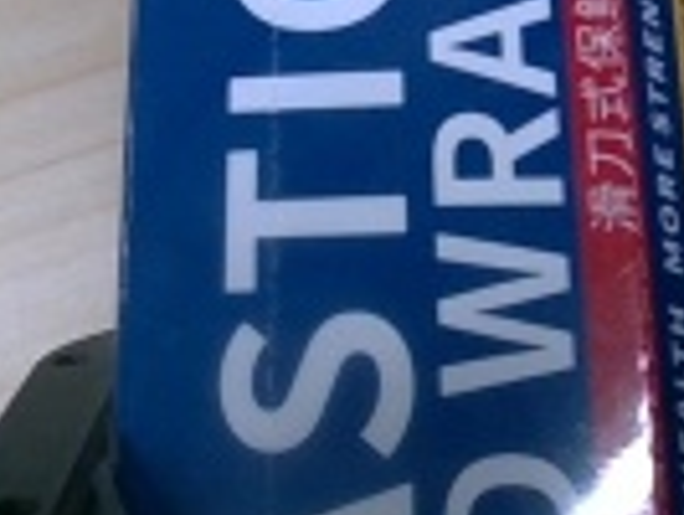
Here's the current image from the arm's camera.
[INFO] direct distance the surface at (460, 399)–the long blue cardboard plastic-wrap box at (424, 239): 1.3 cm
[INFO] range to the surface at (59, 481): 7.6 cm
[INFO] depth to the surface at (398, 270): 8.8 cm
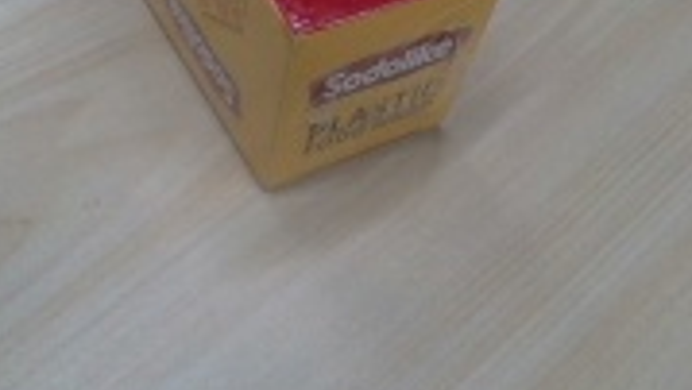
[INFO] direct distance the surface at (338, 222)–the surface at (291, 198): 1.2 cm
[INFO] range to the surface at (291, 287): 18.6 cm
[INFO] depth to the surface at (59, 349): 16.6 cm
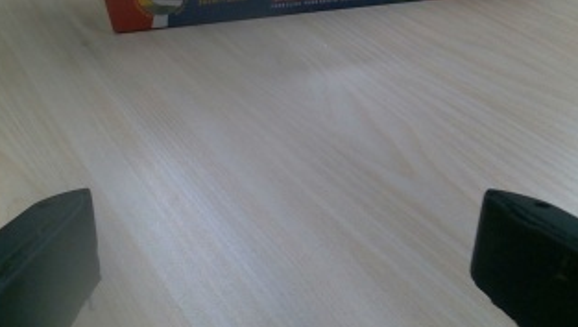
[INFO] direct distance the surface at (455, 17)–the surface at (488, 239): 26.5 cm
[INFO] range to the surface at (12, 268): 5.8 cm
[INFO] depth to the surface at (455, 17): 31.1 cm
